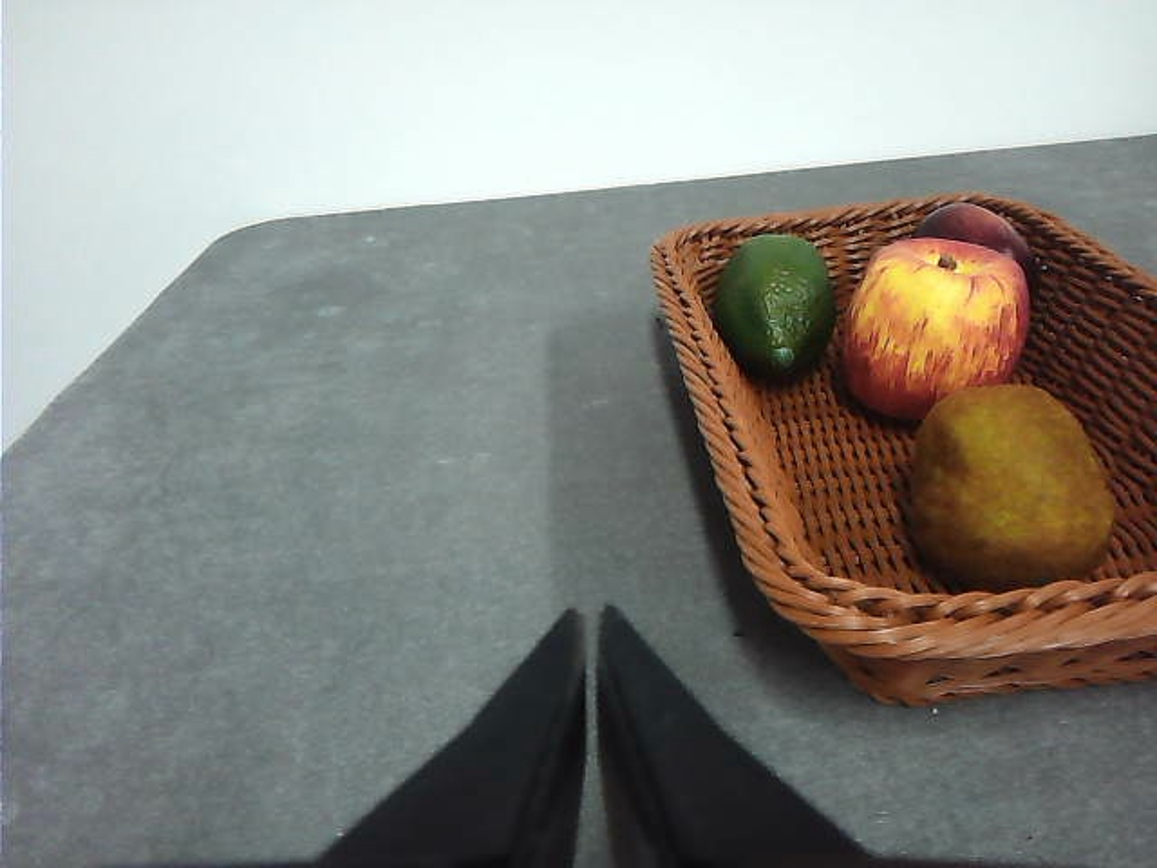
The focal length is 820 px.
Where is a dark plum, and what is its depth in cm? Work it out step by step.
Location: (977, 223)
Edge pixels: (926, 216), (1025, 241)
Span in pixels = sqrt((1025 - 926)^2 + (241 - 216)^2) = 102 px
Actual span: about 4.4 cm
Depth = focal length * actual span / span in pixels = 820 * 4.4 / 102 = 35.4 cm
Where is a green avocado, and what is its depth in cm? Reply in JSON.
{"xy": [778, 299], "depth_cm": 36.0}
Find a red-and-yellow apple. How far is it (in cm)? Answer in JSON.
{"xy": [933, 320], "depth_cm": 30.9}
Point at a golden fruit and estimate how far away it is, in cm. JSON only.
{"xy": [1009, 485], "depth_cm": 24.6}
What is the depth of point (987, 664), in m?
0.218
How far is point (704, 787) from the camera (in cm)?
7.6
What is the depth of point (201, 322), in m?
0.529
